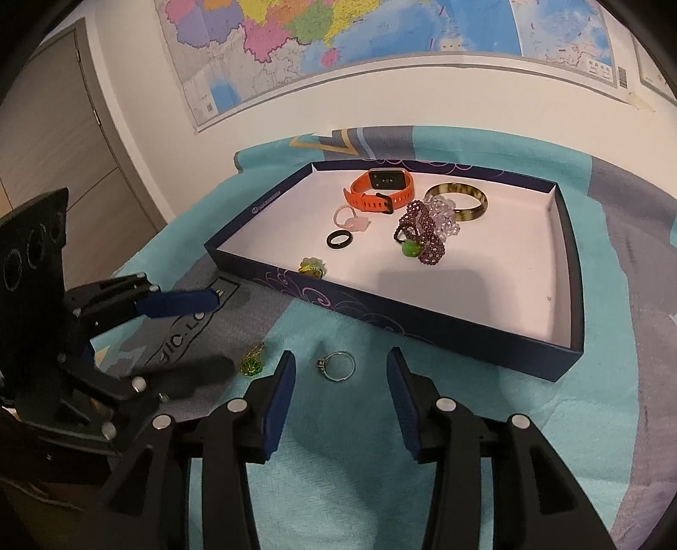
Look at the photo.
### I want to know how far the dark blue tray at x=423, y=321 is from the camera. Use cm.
12.4 centimeters.

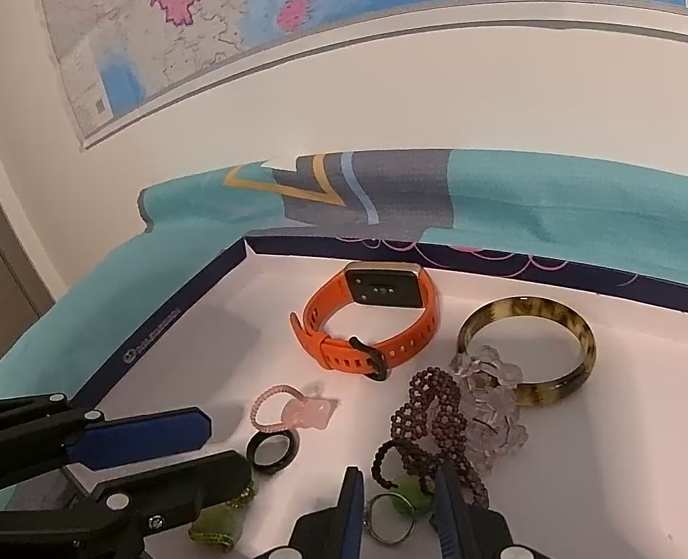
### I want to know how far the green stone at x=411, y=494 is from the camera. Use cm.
12.5 centimeters.

